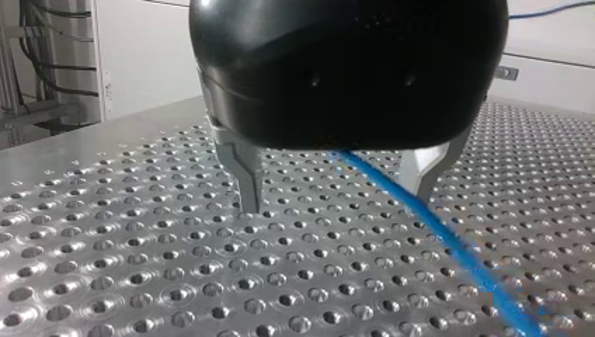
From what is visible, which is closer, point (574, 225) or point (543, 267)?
point (543, 267)

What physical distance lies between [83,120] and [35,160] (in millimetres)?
1920

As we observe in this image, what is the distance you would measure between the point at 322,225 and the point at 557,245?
0.454 ft

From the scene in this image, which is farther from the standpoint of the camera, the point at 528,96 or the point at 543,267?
the point at 528,96

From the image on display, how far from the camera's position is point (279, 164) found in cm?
31.2

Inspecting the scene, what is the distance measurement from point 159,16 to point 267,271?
1405mm

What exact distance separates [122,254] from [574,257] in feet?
0.780

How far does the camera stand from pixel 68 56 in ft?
6.139

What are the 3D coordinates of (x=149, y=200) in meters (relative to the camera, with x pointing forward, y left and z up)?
(0.243, 0.087, -0.010)

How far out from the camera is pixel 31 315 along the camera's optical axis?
0.511 ft

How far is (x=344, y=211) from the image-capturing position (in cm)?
25.7

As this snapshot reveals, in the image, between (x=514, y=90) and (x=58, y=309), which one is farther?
(x=514, y=90)

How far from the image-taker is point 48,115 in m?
1.854

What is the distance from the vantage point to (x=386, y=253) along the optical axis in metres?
0.221

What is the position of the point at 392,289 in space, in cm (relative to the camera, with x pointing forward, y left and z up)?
(19.4, -4.1, -4.9)

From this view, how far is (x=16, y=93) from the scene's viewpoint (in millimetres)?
1722

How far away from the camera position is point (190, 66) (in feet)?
4.647
